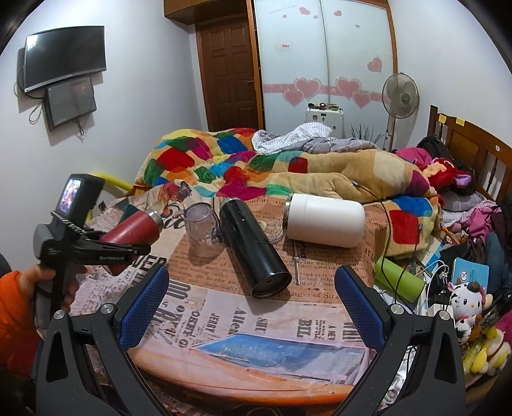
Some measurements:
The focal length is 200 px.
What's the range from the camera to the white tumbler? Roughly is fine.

Around 31 cm.

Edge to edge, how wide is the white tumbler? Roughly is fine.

About 8 cm.

